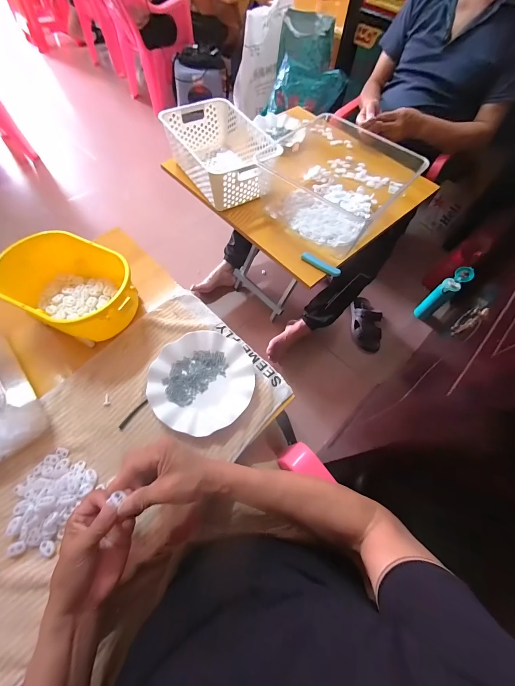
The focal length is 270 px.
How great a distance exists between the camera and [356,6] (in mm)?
1114

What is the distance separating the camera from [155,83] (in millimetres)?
1811

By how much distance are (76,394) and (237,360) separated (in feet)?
0.94

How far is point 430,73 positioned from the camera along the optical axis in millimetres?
900

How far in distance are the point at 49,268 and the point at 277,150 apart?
1.935 ft

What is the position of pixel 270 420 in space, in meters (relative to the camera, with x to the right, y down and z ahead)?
(0.023, 0.136, 0.479)

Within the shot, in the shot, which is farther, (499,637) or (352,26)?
(352,26)

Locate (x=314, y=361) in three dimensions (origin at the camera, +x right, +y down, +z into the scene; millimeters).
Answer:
(216, 72, 1045)

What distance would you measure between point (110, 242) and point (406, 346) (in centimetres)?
129.5

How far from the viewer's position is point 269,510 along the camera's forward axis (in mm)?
364

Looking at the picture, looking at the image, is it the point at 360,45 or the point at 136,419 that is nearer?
the point at 136,419

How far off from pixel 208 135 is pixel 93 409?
826 millimetres

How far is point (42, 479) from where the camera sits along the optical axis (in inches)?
16.09

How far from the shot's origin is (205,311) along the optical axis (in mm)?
578

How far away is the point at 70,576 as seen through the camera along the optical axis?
294 millimetres

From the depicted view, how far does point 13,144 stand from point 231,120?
1724 mm

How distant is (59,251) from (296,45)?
4.356 feet

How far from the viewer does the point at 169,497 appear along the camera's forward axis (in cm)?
32.8

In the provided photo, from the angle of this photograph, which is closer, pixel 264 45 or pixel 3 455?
pixel 3 455

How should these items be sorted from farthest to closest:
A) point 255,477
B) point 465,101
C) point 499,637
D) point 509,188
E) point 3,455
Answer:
point 509,188
point 465,101
point 3,455
point 255,477
point 499,637

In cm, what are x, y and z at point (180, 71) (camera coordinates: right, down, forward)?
(-48.9, -171.2, 172.7)

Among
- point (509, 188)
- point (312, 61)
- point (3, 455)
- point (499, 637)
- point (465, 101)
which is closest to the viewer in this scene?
point (499, 637)

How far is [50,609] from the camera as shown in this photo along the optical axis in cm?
29.5
